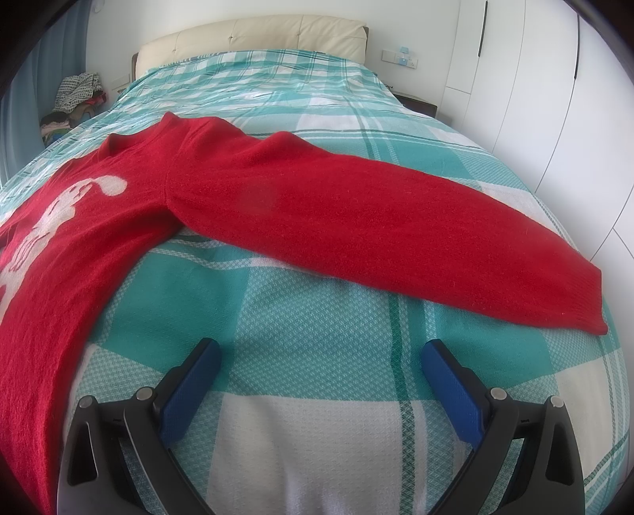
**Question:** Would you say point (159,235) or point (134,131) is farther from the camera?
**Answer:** Point (134,131).

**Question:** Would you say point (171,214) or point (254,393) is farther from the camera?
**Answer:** Point (171,214).

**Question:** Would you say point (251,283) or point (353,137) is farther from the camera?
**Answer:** Point (353,137).

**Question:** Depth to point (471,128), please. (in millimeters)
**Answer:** 1070 millimetres.

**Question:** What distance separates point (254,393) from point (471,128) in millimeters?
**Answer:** 1649 millimetres.

